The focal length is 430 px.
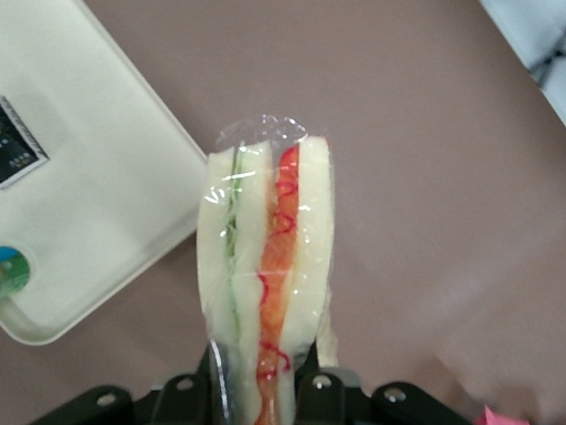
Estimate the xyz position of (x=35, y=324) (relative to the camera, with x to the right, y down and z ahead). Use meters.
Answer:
(-0.257, 0.116, 0.453)

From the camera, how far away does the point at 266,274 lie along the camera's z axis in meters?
0.14

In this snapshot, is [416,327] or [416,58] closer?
[416,58]

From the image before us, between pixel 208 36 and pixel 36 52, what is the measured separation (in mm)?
168

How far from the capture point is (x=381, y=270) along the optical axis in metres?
0.48

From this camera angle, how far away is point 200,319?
1.536 ft

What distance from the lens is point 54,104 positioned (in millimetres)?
427

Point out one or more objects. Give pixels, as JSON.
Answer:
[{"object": "clear-wrapped wedge", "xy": [265, 264]}]

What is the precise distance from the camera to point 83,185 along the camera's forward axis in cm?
43.9

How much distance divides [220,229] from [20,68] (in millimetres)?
395

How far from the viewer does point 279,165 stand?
152 mm

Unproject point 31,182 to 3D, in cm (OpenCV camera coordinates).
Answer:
(-25.2, -3.0, 43.4)

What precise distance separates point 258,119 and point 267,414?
0.36 meters

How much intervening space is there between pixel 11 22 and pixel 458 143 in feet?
1.55

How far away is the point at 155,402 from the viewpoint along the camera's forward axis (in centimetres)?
10.4

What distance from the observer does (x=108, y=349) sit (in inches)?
18.26

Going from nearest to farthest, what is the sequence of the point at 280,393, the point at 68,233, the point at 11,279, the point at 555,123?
the point at 280,393, the point at 11,279, the point at 68,233, the point at 555,123

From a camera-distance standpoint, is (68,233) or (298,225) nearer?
(298,225)
